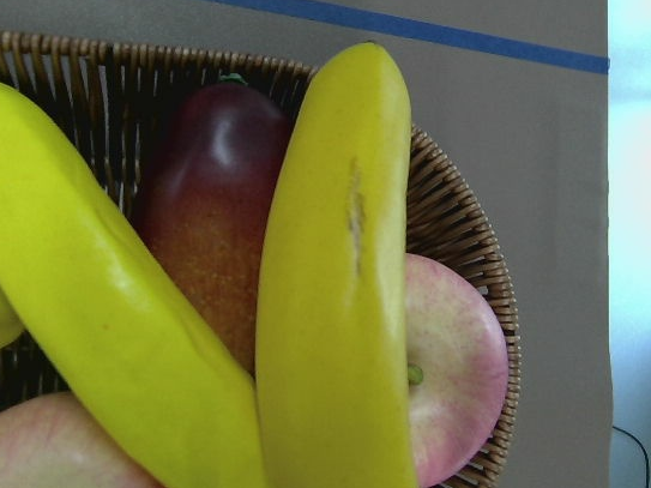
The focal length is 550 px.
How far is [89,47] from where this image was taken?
0.650 ft

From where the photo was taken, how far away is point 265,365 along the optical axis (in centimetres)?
13.9

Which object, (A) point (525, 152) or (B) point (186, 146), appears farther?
(A) point (525, 152)

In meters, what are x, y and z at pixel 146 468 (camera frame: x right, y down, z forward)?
(-0.049, 0.062, 0.150)

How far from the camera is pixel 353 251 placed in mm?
130

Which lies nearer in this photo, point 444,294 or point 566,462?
point 444,294

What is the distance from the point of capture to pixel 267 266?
147 mm

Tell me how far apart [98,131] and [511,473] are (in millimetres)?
261

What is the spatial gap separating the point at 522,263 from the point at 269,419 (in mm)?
203

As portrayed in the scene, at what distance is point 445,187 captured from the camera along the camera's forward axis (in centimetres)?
24.1

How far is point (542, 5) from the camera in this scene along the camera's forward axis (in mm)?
314

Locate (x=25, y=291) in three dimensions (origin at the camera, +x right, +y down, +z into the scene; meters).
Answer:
(-0.083, 0.013, 0.150)

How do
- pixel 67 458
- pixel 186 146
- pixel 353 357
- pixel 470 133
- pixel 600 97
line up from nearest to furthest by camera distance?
pixel 353 357, pixel 67 458, pixel 186 146, pixel 470 133, pixel 600 97

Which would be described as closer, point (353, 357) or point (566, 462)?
point (353, 357)

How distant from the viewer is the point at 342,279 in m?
0.129

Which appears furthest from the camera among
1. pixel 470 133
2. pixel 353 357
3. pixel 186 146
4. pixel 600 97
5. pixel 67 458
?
pixel 600 97

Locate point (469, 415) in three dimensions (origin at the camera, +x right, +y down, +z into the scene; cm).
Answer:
(4.8, 5.8, 18.8)

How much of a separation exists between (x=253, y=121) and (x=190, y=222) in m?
0.043

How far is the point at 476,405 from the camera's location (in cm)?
18.9

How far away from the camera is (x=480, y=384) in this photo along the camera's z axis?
0.189 m

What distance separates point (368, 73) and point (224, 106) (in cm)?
6.0

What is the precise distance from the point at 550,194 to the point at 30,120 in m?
0.256
